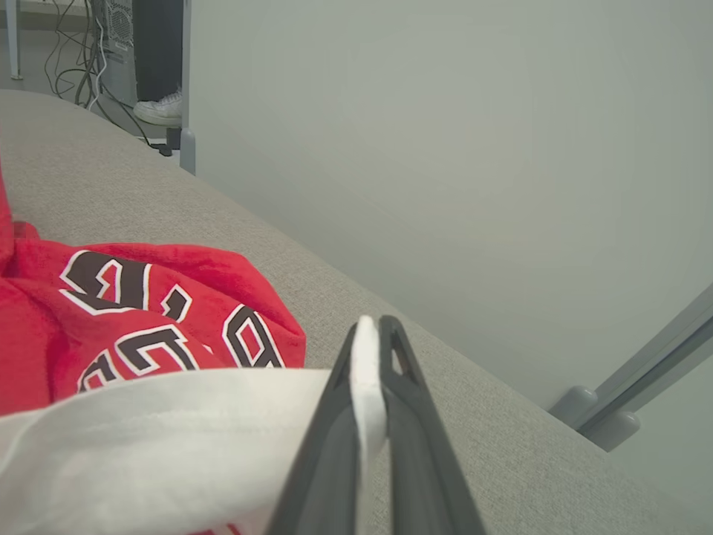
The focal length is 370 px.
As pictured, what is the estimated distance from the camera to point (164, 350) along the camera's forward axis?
17.1 centimetres

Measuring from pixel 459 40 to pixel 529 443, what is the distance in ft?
1.540

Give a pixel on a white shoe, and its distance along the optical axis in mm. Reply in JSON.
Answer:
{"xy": [159, 111], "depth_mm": 1139}

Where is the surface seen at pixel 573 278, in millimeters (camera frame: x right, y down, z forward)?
(304, 15, 502)

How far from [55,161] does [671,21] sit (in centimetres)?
64.9

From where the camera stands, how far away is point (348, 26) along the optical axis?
53.7cm

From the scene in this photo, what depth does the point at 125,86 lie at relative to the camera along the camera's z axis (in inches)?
44.45

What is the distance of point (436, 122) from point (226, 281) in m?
0.416

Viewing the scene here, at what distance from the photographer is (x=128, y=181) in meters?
0.392

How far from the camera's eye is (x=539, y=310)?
1.789 feet

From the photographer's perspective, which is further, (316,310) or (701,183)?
(701,183)

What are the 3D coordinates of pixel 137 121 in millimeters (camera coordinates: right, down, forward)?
(-692, -462, 1173)

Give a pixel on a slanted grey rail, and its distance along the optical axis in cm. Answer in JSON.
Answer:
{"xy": [712, 328], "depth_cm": 43.0}

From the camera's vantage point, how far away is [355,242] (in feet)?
2.244

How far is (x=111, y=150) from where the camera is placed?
43.3 centimetres

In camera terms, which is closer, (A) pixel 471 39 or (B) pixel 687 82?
(B) pixel 687 82

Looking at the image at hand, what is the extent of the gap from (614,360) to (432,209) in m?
0.344

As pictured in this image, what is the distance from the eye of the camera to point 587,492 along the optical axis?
0.262 metres

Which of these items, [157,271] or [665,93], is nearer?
[157,271]
